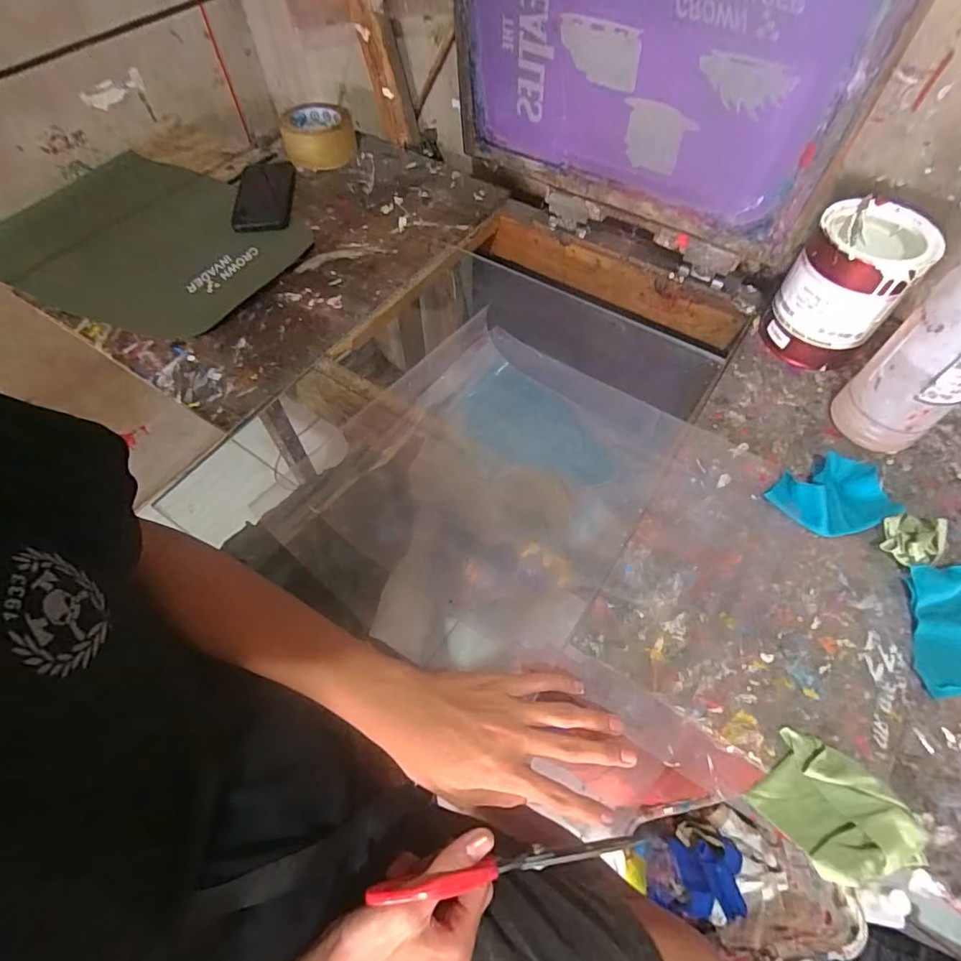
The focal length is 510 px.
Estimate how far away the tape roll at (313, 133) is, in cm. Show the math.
Opposite edges: (280, 136), (355, 136)
Physical span ≈ 12.2 cm
Apparent span = 355 − 280 = 75 px
Depth = focal length × physical span / apparent span = 510 × 12.2 / 75 = 83.0 cm
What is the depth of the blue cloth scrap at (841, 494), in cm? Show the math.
Opposite edges: (789, 519), (877, 467)
Physical span ≈ 9.6 cm
Apparent span = √((877 − 789)² + (519 − 467)²) = 102 px
Depth = focal length × physical span / apparent span = 510 × 9.6 / 102 = 48.0 cm
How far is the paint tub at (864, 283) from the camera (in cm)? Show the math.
Opposite edges: (906, 207), (775, 355)
Physical span ≈ 21.5 cm
Apparent span = √((906 − 775)² + (355 − 207)²) = 198 px
Depth = focal length × physical span / apparent span = 510 × 21.5 / 198 = 55.4 cm
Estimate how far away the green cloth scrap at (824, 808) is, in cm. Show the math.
Opposite edges: (779, 730), (922, 867)
Physical span ≈ 13.7 cm
Apparent span = √((922 − 779)² + (867 − 730)²) = 198 px
Depth = focal length × physical span / apparent span = 510 × 13.7 / 198 = 35.3 cm
